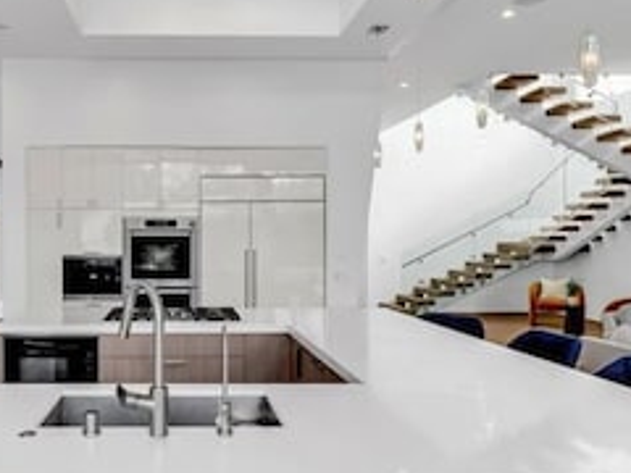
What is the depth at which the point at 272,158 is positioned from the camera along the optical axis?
18.3ft

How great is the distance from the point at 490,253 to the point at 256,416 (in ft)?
32.3

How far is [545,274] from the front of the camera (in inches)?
465

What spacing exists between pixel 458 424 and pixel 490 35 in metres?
5.12

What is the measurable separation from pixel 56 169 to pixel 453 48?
12.2 ft

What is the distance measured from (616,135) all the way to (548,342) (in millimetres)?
7289

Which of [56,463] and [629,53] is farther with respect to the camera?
[629,53]

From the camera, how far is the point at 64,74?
5.28 m

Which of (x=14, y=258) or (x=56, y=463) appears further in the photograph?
(x=14, y=258)

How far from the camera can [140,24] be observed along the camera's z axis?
4701 mm

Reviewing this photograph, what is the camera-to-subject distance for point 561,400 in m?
2.08

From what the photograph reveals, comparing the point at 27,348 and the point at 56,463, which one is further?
the point at 27,348

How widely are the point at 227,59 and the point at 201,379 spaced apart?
9.61 ft

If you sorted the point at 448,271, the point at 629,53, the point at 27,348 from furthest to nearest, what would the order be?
the point at 448,271 → the point at 629,53 → the point at 27,348

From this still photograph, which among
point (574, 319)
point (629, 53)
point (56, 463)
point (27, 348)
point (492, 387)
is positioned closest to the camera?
point (56, 463)

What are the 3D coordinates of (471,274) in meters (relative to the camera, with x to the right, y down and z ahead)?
(2.28, 0.59, 11.29)

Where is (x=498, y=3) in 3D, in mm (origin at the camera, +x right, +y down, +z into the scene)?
(1280, -1713, 5462)

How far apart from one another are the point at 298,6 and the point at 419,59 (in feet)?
7.36

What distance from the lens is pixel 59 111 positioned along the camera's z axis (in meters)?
5.29

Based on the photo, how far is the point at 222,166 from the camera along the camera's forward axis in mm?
5496

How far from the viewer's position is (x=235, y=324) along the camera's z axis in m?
3.68

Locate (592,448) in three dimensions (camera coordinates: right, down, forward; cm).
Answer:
(58, 46, 164)

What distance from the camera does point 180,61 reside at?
5.43 m
